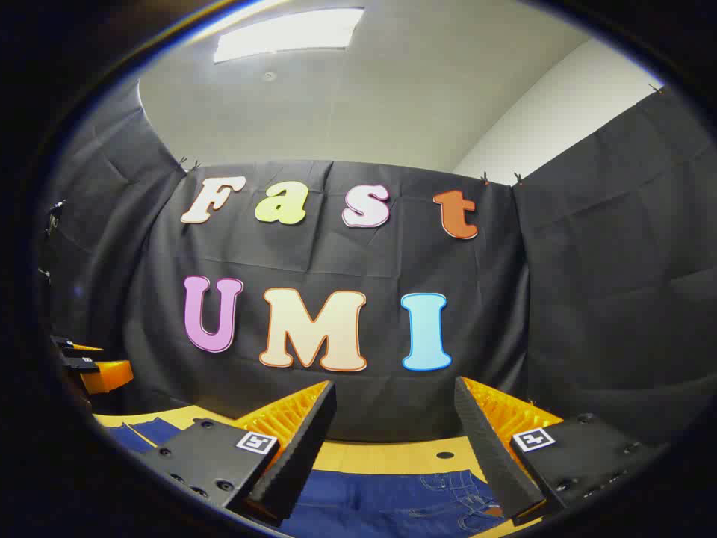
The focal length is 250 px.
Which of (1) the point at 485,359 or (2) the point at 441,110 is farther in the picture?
(2) the point at 441,110

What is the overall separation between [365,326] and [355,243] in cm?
33.3

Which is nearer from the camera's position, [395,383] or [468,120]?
[395,383]

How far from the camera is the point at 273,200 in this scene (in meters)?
0.878

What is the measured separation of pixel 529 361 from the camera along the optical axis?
72.5 cm

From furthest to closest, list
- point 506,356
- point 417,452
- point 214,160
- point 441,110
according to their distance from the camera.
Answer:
point 214,160, point 441,110, point 506,356, point 417,452

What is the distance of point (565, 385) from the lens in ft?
1.730

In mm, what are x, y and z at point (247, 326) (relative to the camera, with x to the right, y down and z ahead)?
(-385, 216, 729)

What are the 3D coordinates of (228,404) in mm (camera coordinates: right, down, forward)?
(-533, 571, 672)

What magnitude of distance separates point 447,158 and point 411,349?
2.203 meters

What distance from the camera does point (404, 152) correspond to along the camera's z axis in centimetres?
208.9

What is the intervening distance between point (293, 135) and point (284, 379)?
224.0 cm

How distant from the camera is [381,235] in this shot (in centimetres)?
87.1

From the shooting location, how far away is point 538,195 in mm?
799

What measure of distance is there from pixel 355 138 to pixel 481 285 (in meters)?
1.929

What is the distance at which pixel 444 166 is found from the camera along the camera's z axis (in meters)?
2.206

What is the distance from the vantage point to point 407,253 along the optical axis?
853 millimetres

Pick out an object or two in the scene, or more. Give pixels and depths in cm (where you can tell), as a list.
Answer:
- pale ceiling (382, 97): 142.7 cm
- denim (396, 501)
- lit ceiling panel (288, 33)
